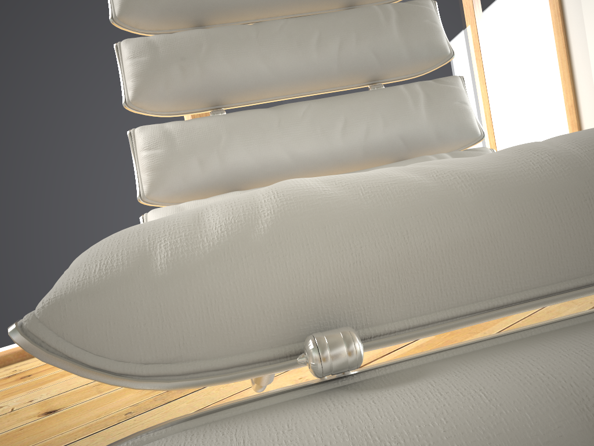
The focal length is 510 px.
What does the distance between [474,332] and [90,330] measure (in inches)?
40.0

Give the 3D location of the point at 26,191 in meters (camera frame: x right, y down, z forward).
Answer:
(-0.86, -0.05, 1.64)

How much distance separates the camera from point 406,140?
0.81 metres

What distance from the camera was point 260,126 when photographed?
0.77 metres

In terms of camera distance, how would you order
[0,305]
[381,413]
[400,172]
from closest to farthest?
[381,413] → [400,172] → [0,305]

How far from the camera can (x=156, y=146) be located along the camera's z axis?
76 cm

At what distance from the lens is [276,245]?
26 centimetres

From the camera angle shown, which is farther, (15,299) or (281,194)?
(15,299)

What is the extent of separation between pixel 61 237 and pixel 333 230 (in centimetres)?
163

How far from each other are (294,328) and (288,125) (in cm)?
56

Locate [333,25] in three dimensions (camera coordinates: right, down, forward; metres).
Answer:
(0.06, -0.30, 0.84)

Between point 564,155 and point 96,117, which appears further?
point 96,117

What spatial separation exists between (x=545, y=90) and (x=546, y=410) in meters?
3.67

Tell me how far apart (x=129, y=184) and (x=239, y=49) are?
3.75ft

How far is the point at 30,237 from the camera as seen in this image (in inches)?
64.4

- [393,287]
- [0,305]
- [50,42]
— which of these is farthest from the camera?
[50,42]

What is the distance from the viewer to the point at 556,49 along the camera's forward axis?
11.6ft

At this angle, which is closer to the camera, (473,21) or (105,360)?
(105,360)

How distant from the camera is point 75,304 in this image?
24 centimetres

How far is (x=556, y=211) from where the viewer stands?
282 millimetres

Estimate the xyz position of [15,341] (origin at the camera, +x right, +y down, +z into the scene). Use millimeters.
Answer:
(-128, 61, 234)

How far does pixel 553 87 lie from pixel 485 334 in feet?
9.62

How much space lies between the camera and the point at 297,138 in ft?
2.55
